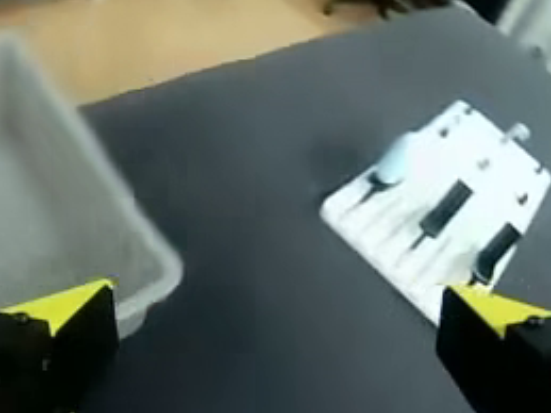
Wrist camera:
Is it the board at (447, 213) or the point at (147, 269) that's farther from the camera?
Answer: My answer is the board at (447, 213).
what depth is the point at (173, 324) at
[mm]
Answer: Close to 272 millimetres.
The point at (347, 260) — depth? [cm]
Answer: Close to 34 centimetres.
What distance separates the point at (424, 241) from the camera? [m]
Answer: It's 0.37 metres away.
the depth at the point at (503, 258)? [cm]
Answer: Somewhere near 38 centimetres.
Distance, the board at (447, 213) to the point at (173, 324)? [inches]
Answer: About 10 inches, straight-line.
